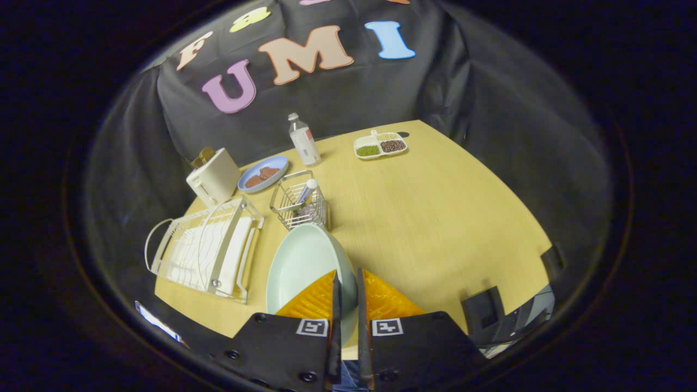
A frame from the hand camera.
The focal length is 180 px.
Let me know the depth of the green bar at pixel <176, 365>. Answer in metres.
Not in this picture.
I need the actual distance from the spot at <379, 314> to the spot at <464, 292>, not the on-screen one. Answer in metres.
0.194m.
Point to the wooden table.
<435, 218>
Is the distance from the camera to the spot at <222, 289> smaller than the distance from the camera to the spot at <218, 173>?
Yes.
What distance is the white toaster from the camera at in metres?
0.463m.
